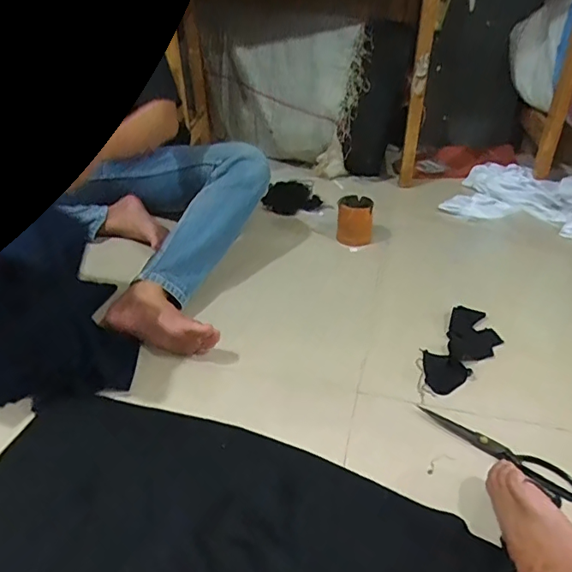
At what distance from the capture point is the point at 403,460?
2.305ft

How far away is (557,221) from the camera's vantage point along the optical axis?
4.094 ft

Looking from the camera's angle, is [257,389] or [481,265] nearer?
[257,389]

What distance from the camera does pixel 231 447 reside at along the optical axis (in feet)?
2.333

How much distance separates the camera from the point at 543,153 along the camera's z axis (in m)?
1.374

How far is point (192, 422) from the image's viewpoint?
748 millimetres

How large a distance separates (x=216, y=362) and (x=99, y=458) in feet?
0.754

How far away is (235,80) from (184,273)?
767 mm

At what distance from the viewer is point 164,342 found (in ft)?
2.867

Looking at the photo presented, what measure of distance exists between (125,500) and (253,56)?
1.174 m

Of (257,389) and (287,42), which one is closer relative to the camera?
(257,389)

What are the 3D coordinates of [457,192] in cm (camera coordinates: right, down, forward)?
(43.7, -23.9, 130.9)

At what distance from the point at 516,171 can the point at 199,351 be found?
0.987 m

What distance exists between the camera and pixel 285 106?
1359mm

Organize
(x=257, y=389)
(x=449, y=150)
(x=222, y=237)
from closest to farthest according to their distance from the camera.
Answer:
(x=257, y=389)
(x=222, y=237)
(x=449, y=150)

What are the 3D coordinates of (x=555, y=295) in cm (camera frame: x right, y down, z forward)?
(66.0, 2.4, 125.9)

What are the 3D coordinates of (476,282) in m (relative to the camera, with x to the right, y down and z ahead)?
(0.484, -0.010, 1.307)

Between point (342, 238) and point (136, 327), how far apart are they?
1.633ft

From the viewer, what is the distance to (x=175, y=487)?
664mm

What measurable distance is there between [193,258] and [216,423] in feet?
1.073

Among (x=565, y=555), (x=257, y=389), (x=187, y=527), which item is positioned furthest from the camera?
(x=257, y=389)

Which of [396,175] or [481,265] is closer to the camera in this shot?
[481,265]

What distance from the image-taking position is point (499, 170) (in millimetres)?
1349
